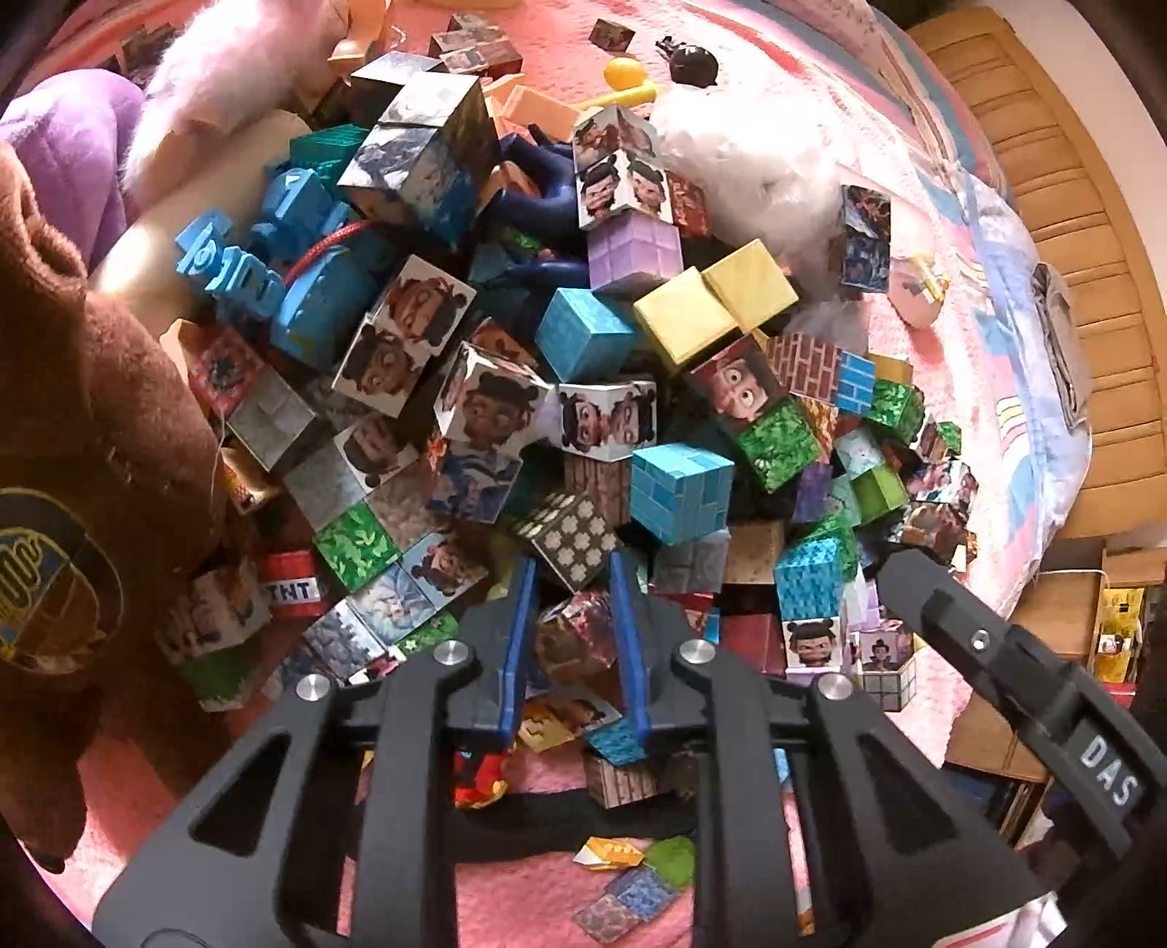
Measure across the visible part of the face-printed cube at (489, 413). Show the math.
True size ≈ 2.3 cm
Edges: (475, 449), (510, 362)
Apparent size = sqrt((510 - 475)^2 + (449 - 362)^2) = 94 px
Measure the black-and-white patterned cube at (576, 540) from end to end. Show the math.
True size ≈ 2.4 cm
Edges: (542, 504), (602, 567)
Apparent size = sqrt((602 - 542)^2 + (567 - 504)^2) = 87 px
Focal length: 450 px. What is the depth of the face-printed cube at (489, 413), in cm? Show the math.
Distance from the camera = focal length * true size / apparent size = 450 * 2.3 / 94 = 11.0 cm
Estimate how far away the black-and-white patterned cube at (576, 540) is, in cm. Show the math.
Distance from the camera = focal length * true size / apparent size = 450 * 2.4 / 87 = 12.4 cm
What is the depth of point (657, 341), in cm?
11.3
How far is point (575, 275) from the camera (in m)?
0.127
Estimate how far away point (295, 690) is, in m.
0.063
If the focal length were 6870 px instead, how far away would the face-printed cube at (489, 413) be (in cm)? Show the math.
Distance from the camera = focal length * true size / apparent size = 6870 * 2.3 / 94 = 168.1 cm
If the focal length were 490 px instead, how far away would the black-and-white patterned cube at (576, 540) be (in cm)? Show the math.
Distance from the camera = focal length * true size / apparent size = 490 * 2.4 / 87 = 13.5 cm
